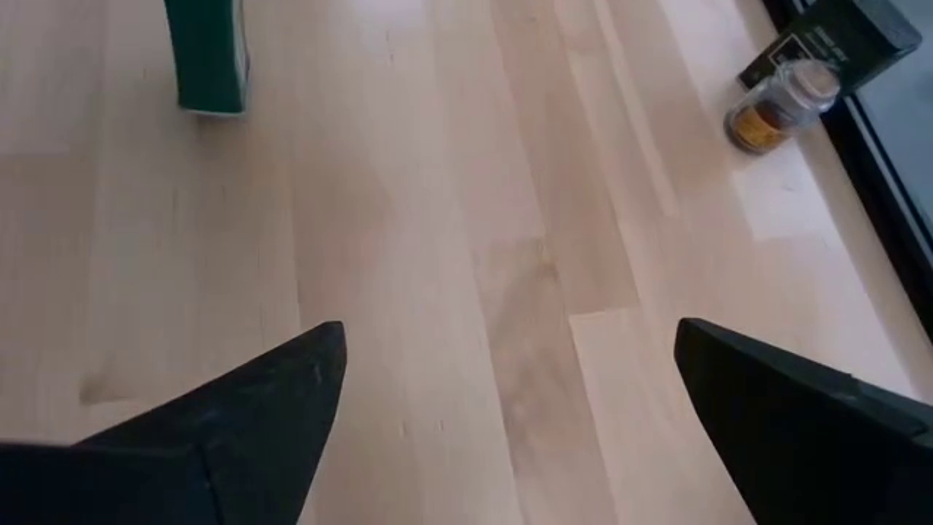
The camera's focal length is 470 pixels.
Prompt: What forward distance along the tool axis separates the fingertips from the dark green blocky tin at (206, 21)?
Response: 5.4in.

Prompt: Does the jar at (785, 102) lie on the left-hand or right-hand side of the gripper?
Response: Right.

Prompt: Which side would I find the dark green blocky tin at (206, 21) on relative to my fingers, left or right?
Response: Left.

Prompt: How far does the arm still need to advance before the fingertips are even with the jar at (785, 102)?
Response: 8.3in.

